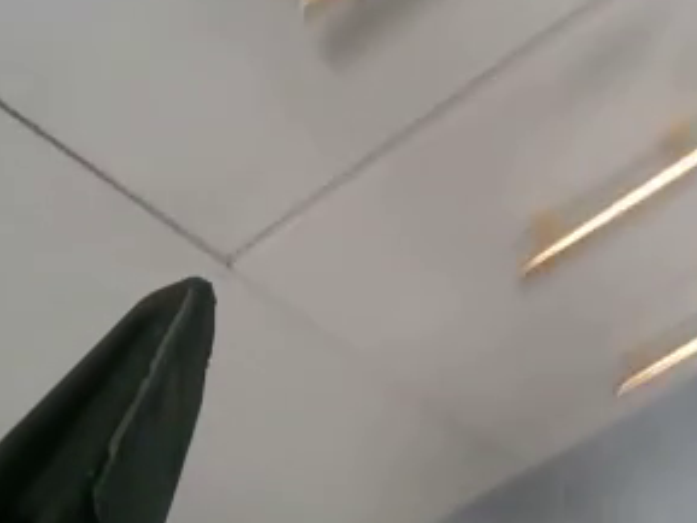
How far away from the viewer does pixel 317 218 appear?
455 millimetres

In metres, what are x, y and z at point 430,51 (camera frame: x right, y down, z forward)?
(0.042, -0.104, 0.402)

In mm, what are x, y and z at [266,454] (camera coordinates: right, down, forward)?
(-60, 145, 595)

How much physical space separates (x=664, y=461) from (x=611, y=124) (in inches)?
18.70

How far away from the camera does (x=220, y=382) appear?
0.525 metres

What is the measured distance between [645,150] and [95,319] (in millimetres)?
345

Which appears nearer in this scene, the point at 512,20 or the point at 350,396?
the point at 512,20

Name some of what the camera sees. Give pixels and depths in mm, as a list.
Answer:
- drawers [483,153]: 455 mm

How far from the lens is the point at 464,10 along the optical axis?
39.1 centimetres

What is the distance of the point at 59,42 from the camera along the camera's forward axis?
35.2 cm

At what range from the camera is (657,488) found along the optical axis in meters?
0.788

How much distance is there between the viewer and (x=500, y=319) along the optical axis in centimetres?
56.5

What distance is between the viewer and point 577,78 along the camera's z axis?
43.9 centimetres

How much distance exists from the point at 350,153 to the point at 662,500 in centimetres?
56.7

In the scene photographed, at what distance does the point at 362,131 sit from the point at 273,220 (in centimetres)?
7.1

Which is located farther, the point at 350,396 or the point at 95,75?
the point at 350,396

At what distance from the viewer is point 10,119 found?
0.369 meters

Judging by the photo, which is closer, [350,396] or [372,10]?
[372,10]
